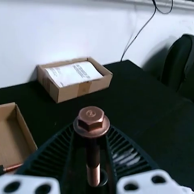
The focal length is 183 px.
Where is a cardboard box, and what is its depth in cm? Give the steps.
Location: (3, 139)
Endpoints: (6, 103), (9, 167)
Span in the image = √((9 − 6)² + (167 − 103)²) = 64 px
Physical span ≈ 11.9 cm
Depth = focal length × physical span ÷ span in the image = 183 × 11.9 ÷ 64 = 34.0 cm
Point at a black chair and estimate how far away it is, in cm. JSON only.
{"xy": [186, 65], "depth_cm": 95.9}
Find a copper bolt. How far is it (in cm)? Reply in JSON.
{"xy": [91, 121], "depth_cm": 10.8}
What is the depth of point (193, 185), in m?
0.388
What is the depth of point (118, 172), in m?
0.082
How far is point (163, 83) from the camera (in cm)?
92.9
